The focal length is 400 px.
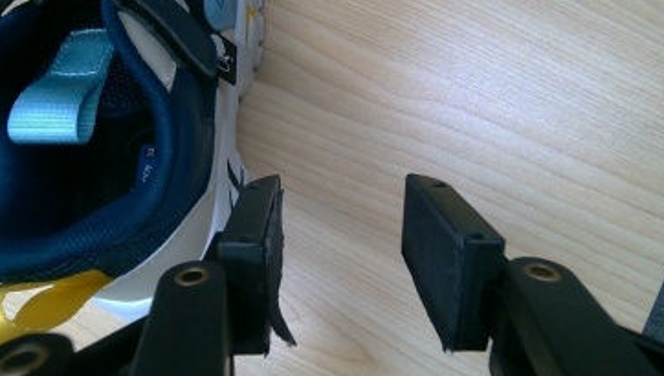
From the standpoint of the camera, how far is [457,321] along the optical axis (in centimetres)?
7.9

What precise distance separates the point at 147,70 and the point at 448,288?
105 mm

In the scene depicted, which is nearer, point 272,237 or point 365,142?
point 272,237

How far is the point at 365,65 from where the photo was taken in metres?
0.205

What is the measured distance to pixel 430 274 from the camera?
0.296ft

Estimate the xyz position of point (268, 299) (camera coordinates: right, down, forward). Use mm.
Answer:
(-13, 22, 78)

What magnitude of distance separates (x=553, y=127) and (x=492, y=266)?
15.4 centimetres

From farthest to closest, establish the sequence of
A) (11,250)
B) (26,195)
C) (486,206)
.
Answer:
(486,206) > (26,195) > (11,250)

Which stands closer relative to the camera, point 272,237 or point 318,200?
point 272,237

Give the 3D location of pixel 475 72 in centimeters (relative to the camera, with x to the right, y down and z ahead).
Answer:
(7.2, -5.8, 20.3)

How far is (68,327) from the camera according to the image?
7.76 inches

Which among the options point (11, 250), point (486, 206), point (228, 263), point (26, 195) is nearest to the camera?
point (228, 263)

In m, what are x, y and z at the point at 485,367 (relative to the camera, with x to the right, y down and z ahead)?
(0.071, 0.084, 0.191)

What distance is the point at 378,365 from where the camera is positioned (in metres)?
0.193

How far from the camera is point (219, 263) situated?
7.5 centimetres

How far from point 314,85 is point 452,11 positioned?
3.16 inches

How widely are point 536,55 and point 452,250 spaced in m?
0.168

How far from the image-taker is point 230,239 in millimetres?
76

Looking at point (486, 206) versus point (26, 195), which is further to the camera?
point (486, 206)

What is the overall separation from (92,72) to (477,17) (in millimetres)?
180

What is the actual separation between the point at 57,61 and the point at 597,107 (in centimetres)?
23.5

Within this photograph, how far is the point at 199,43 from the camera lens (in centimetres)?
13.5

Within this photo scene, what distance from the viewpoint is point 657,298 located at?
0.192 m
